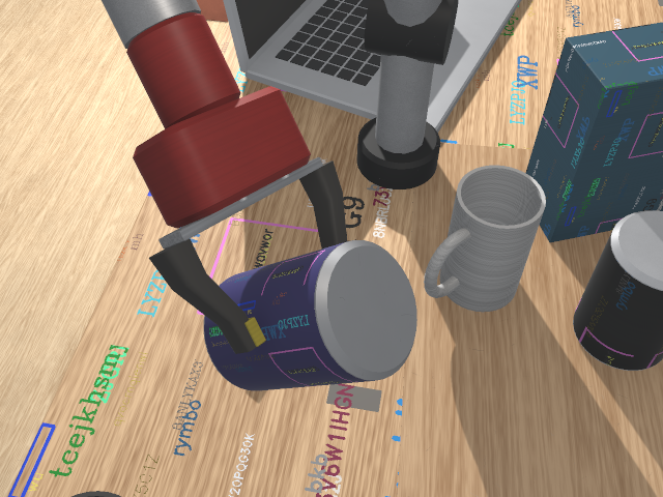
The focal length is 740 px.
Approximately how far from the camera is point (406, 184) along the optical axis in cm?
69.5

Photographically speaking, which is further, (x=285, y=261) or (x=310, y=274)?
(x=285, y=261)

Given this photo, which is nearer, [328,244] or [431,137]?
[328,244]

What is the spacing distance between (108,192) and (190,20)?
4.314 feet

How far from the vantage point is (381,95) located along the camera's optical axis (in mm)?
650

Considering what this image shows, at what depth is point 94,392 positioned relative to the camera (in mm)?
564

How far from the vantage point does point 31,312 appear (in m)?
1.418

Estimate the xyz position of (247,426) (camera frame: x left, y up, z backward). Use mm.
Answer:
(63, -133, -549)

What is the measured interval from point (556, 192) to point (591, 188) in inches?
1.09

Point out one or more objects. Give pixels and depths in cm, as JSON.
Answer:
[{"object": "can", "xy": [645, 289], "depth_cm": 50.7}, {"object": "mug", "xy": [485, 244], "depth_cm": 55.3}, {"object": "box", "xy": [624, 122], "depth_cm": 56.5}]

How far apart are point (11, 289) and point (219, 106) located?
1223mm

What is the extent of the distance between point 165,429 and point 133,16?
30.7cm

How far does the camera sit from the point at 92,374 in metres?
0.575

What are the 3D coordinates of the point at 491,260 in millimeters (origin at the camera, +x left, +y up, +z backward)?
(-121, -9, -564)

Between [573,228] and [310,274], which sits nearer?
[310,274]

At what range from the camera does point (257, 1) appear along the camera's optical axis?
0.786 meters

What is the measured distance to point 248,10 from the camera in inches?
30.51

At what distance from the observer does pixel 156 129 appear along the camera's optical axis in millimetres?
1757
